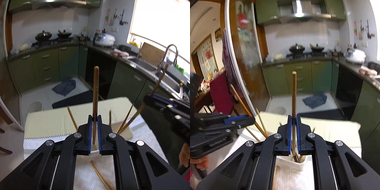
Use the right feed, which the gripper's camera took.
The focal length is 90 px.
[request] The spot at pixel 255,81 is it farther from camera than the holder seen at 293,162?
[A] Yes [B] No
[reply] [A] Yes
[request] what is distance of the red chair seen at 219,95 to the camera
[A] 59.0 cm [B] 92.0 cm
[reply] [B] 92.0 cm
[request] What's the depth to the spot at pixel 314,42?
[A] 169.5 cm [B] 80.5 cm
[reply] [A] 169.5 cm
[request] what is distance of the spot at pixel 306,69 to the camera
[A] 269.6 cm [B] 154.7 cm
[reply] [B] 154.7 cm
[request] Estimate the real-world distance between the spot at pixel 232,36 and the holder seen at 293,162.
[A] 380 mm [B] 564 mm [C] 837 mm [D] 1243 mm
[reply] [D] 1243 mm
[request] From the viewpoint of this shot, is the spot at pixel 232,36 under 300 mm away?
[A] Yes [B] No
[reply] [B] No
